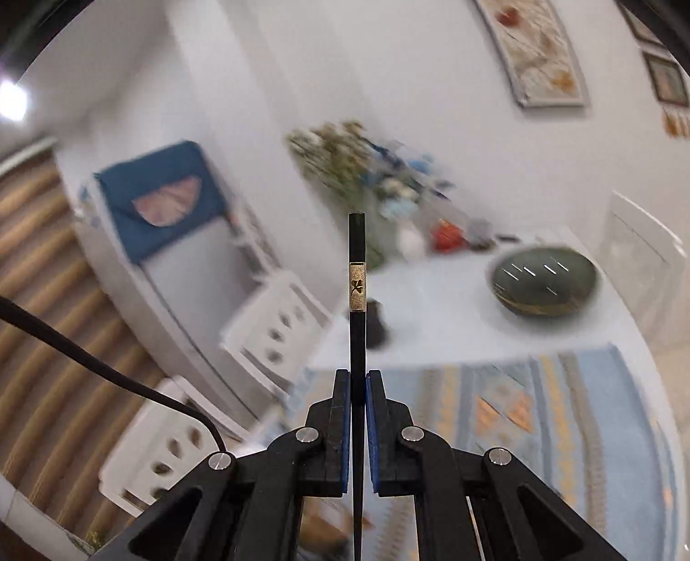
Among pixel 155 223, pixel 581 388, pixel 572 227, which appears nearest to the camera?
pixel 581 388

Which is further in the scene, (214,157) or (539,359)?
(214,157)

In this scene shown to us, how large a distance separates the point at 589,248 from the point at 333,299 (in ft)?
3.292

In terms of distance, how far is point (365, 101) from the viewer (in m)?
0.787

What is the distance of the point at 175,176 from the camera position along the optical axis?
94.4 cm

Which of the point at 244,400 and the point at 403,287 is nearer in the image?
the point at 403,287

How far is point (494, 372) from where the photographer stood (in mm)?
438

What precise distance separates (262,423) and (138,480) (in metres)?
0.335

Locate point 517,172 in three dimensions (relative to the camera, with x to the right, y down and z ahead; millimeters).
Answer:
(553, -367, 744)

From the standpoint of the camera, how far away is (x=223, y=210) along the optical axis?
116.8 cm

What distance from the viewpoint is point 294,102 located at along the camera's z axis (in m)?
0.840

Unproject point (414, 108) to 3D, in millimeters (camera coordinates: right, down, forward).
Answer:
(213, -553, 754)

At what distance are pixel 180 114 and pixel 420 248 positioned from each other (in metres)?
1.244

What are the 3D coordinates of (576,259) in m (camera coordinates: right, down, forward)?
(0.541, -0.064, 0.493)

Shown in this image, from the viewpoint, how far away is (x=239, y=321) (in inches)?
25.97

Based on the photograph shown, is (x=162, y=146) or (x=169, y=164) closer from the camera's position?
(x=169, y=164)

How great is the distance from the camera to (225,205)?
3.883 ft

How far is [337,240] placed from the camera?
0.950 m

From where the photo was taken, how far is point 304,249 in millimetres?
963

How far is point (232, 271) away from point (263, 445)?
879mm

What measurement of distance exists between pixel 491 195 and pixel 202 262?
3.659ft

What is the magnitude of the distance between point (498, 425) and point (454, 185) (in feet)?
2.449

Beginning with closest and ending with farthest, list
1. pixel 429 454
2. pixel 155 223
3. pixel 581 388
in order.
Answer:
pixel 429 454 → pixel 581 388 → pixel 155 223
